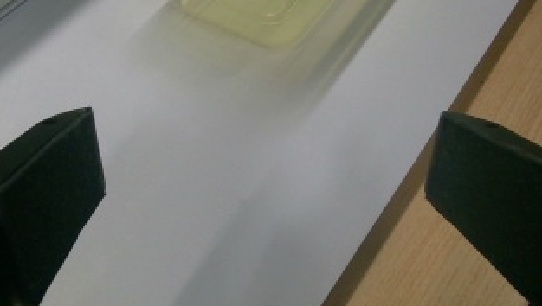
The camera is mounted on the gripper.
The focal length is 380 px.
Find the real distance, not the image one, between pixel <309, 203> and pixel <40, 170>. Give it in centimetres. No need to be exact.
That's roughly 10 centimetres.

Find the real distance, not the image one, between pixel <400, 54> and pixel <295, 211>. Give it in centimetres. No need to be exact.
That's roughly 9 centimetres.

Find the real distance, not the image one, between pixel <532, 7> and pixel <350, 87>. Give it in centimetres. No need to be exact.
That's roughly 11 centimetres.

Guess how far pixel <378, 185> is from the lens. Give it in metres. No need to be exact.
Close to 0.15 metres.

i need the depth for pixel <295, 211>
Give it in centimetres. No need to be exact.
15 centimetres.

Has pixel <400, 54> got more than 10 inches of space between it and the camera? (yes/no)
No

